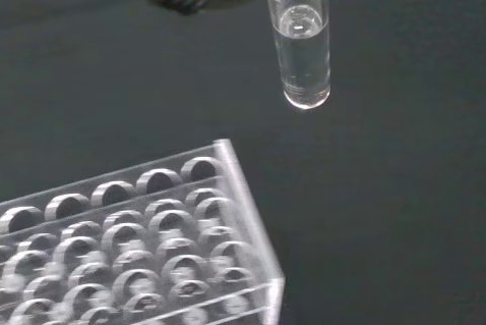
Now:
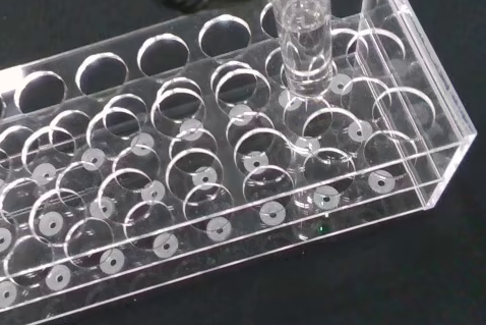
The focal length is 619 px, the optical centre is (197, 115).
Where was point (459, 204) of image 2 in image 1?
[292, 322]
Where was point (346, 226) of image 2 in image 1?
out of view
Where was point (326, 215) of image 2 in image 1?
out of view
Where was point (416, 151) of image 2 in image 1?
[250, 286]
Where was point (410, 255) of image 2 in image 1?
out of view
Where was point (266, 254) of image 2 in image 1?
out of view
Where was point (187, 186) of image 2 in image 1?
[87, 310]
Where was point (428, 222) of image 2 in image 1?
out of view
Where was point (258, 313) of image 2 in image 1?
out of view
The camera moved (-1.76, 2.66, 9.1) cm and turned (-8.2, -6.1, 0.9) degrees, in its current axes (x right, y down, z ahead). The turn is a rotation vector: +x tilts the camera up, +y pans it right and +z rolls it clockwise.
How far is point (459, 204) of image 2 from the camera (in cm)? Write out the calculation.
In image 1: (292, 322)
Lens distortion: small
With the camera's turn undone = (292, 322) rotated by (8.2, 6.1, -0.9) degrees = (359, 229)
Shift in x = 359 − 459 = -100 px
Pixels from centre = 359 − 197 = 162 px
Depth = (focal length × move right − pixels from centre × move ahead) / shift = (619 × (-1.76) − 162 × 9.1) / (-100) = (-1089.44 − 1474.2) / (-100) = -2563.64 / (-100) = 25.6 cm
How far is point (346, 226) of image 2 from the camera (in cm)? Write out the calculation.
In image 1: out of view, so can't triangulate
Depth by eye ≈ 26.4 cm
